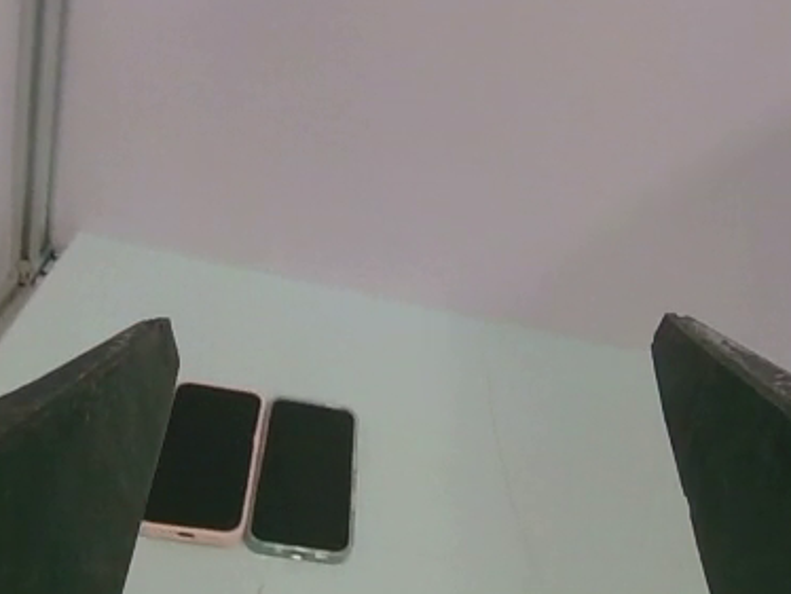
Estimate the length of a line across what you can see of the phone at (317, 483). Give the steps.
True size ≈ 6.8 cm
Edge pixels: (261, 474), (351, 489)
Apparent size = √((351 - 261)² + (489 - 474)²) = 91 px
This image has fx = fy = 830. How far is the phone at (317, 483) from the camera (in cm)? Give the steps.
Distance from the camera = focal length × true size / apparent size = 830 × 6.8 / 91 = 62.0 cm
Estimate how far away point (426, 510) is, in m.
0.633
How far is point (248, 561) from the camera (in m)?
0.552
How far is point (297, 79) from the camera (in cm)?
76.8
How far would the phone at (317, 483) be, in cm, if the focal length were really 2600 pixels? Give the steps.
Distance from the camera = focal length × true size / apparent size = 2600 × 6.8 / 91 = 194.3 cm
